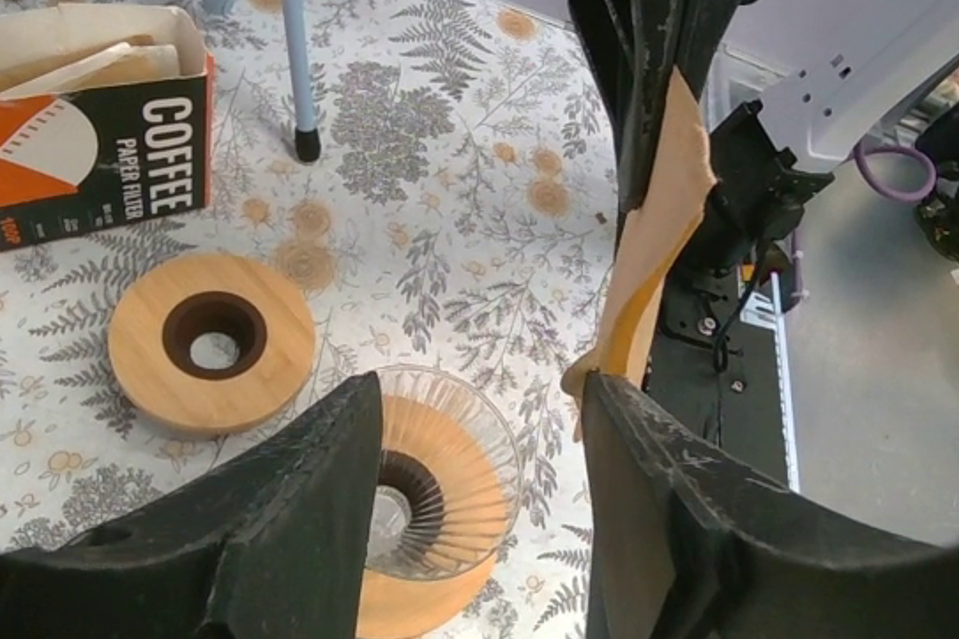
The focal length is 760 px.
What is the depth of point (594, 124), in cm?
71.8
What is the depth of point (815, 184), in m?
0.544
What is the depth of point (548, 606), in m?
0.470
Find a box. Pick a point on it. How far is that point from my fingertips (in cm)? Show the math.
Where the fingertips would meet: pixel (483, 391), depth ≈ 14.9 cm
Box: pixel (67, 89), depth ≈ 41.5 cm
Forward = object depth − fingertip depth = 41.5 − 14.9 = 26.6 cm
Right of the fingertips ≈ -23.3 cm
Down from the fingertips ≈ -13.3 cm
Total distance = √(forward² + right² + down²) = √(26.6² + (-23.3)² + (-13.3)²) = 37.8 cm
